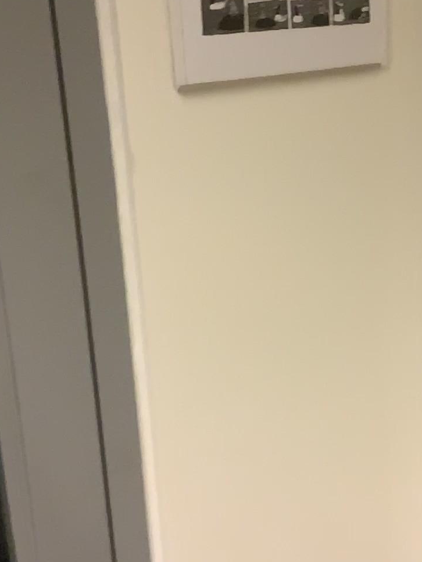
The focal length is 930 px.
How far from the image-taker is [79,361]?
0.88 meters

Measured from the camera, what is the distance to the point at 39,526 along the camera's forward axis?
906 millimetres

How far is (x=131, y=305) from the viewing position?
0.87m

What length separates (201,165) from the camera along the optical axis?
0.85 metres

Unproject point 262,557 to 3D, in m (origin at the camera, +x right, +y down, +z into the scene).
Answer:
(0.05, 0.29, 1.00)

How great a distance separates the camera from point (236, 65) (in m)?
0.83

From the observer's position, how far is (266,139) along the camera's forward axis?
2.85 feet

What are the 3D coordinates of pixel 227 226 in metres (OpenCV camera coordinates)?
(0.02, -0.05, 0.88)

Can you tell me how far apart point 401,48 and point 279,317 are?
29cm

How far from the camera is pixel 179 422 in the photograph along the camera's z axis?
3.00 feet

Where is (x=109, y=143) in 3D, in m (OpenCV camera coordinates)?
(-0.09, -0.12, 0.83)

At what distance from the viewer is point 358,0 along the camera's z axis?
2.84 ft

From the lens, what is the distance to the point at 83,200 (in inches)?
32.9
